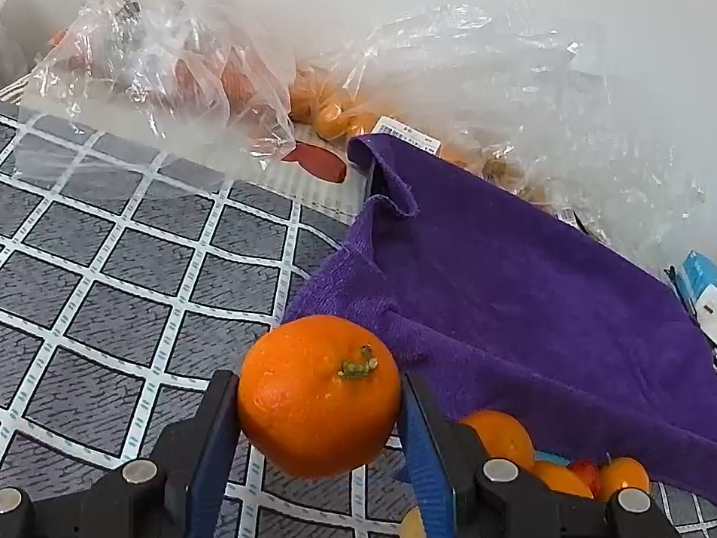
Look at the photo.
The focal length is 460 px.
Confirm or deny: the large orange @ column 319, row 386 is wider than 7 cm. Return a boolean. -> false
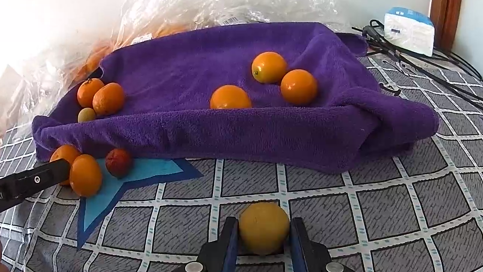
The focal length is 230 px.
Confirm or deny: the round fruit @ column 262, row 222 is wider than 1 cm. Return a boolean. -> true
